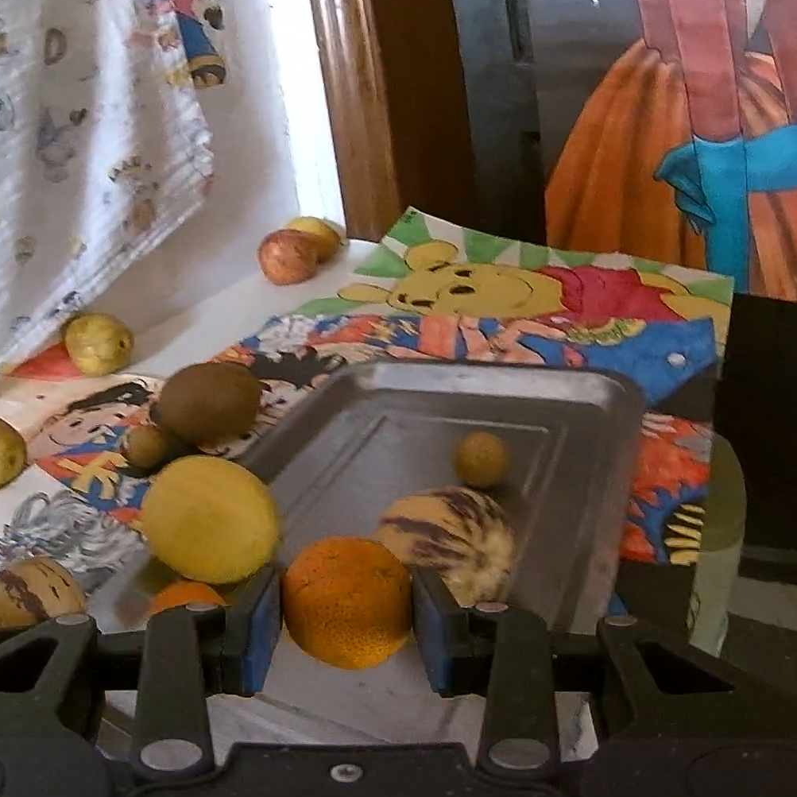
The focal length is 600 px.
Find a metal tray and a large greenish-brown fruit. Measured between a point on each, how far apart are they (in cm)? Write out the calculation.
Metal tray: at (377, 435), depth: about 34.8 cm
Large greenish-brown fruit: at (210, 404), depth: about 35.0 cm
Gap across the image: about 10.2 cm
Depth gap = 35.0 - 34.8 = 0.2 cm
Total distance = sqrt(gap across the image^2 + depth gap^2) = sqrt(10.2^2 + 0.2^2) = 10.2 cm
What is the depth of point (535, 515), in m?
0.264
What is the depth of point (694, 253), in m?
0.697
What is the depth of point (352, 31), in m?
0.542
